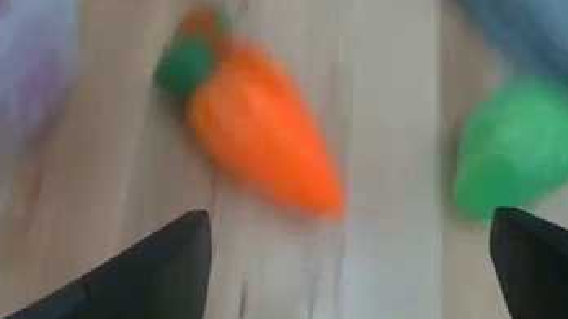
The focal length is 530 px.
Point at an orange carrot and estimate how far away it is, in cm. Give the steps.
Pixel: (252, 120)
Edges: (195, 40), (316, 211)
Size in pixels = √((316 − 195)² + (211 − 40)²) = 209 px
Real size ≈ 8.0 cm
Depth = focal length × real size ÷ size in pixels = 530 × 8.0 ÷ 209 = 20.3 cm
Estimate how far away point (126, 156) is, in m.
0.212
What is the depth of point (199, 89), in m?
0.201
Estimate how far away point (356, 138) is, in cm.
23.6
